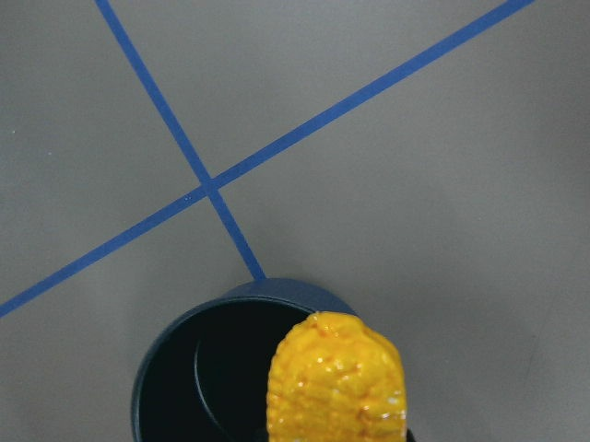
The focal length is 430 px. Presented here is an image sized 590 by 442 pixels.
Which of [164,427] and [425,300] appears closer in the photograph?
[164,427]

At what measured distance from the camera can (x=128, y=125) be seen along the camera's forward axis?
0.359 m

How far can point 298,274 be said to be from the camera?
34.6 centimetres

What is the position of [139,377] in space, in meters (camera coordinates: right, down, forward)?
(-0.101, 0.102, 0.275)

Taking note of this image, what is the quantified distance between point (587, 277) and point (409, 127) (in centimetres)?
17.3

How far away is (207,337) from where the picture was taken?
0.347 m

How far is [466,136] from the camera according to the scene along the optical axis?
320 mm

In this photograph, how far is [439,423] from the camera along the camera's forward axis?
33.8 centimetres

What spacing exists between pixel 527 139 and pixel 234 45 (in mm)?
236

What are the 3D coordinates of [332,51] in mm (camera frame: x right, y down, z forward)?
(29, -131, 330)

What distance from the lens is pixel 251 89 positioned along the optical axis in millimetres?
342

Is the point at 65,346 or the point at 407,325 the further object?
the point at 65,346

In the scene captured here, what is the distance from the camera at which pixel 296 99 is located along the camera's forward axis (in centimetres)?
33.7

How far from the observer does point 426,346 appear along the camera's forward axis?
33.5cm

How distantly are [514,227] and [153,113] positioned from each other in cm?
30.1

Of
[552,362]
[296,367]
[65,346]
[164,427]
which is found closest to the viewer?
[296,367]

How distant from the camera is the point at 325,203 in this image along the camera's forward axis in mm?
339

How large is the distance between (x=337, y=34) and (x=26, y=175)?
0.968 ft

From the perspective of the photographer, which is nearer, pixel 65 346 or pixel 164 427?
pixel 164 427

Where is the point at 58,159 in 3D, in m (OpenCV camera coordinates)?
(-0.207, -0.052, 0.371)

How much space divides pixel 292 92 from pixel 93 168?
0.601 ft

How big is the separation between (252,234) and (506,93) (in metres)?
0.222

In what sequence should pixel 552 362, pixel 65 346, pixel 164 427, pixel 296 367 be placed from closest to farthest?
1. pixel 296 367
2. pixel 164 427
3. pixel 552 362
4. pixel 65 346
